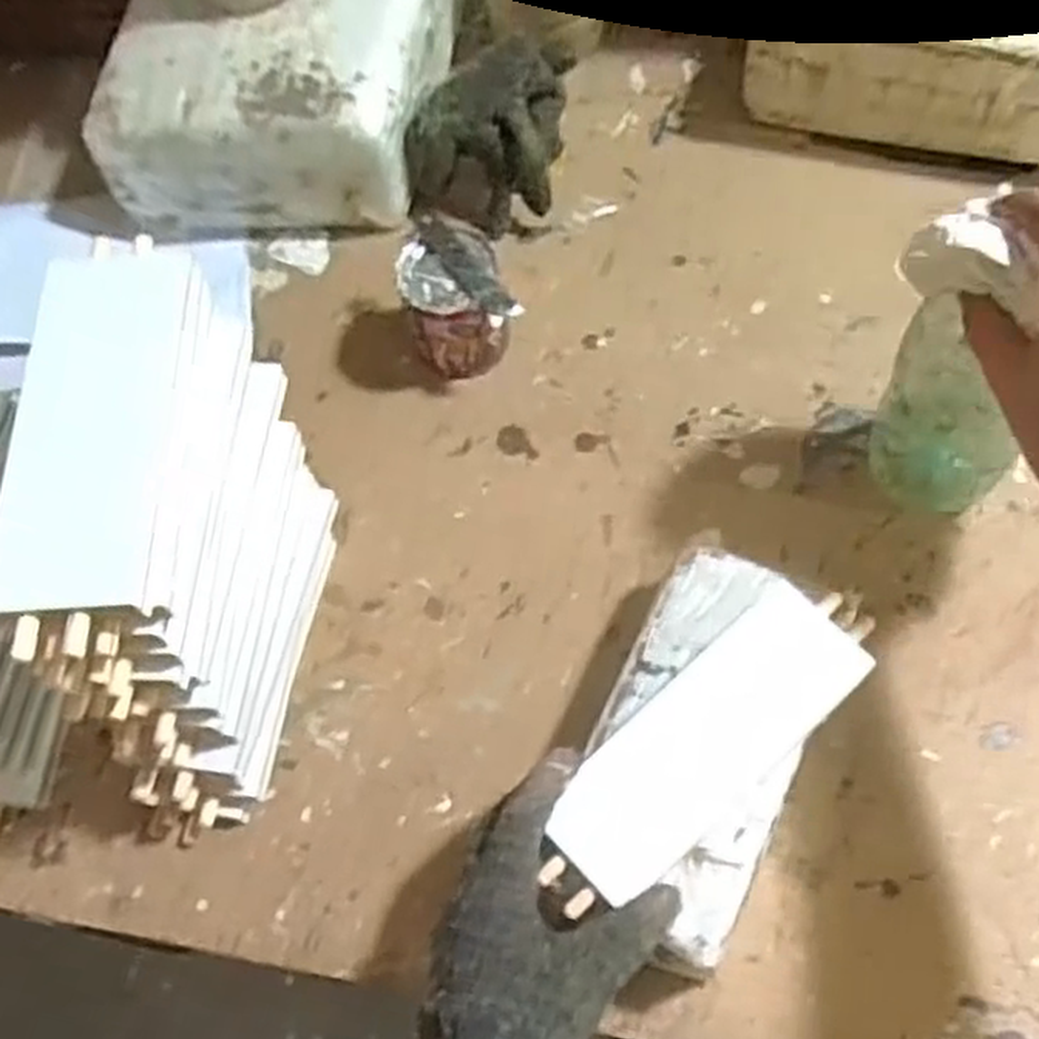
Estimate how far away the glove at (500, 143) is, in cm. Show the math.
Opposite edges: (490, 44), (490, 237)
Actual size ≈ 12.8 cm
Size in pixels = 237 - 44 = 193 px
Focal length ≈ 1060 px
Distance = focal length * actual size / size in pixels = 1060 * 12.8 / 193 = 70.3 cm
